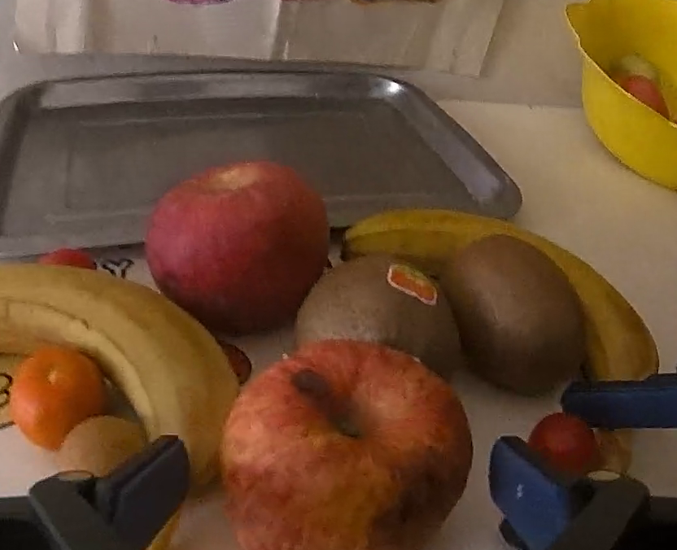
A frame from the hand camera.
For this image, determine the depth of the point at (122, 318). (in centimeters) Roughly 18.9 centimeters from the viewpoint.
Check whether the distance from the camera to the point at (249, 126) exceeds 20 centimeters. Yep.
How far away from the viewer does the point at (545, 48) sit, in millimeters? Depth: 505 millimeters.
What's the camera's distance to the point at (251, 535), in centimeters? Its depth is about 13.4 centimeters.
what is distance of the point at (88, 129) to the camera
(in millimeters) The depth is 363 millimeters.
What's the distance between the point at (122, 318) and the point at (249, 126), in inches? Roughly 9.3 inches.
